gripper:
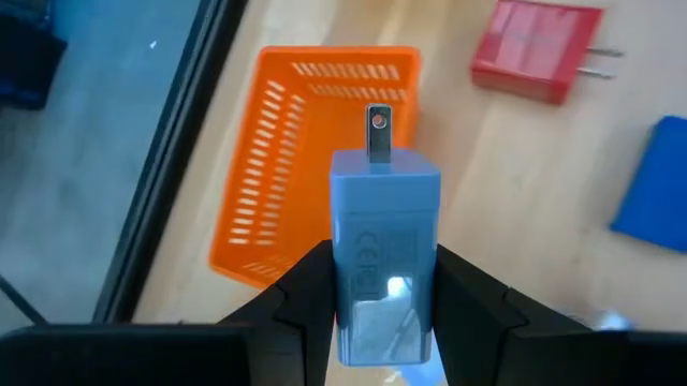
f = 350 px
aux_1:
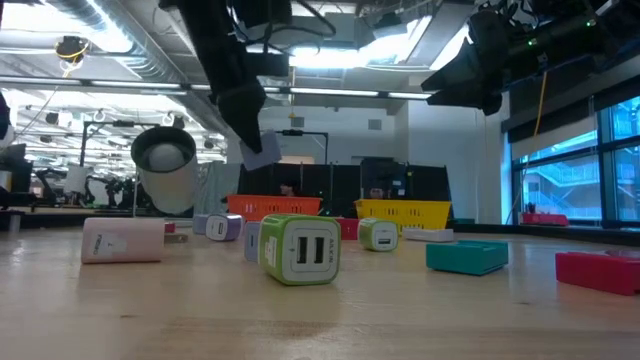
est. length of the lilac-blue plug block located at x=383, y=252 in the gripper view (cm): 7
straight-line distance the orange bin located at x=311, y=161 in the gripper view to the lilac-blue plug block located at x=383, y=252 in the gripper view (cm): 19
